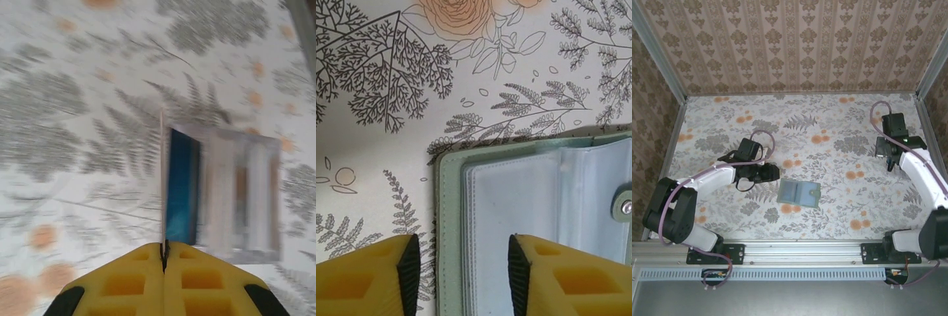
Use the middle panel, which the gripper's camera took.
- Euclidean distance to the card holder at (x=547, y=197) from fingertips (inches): 3.4
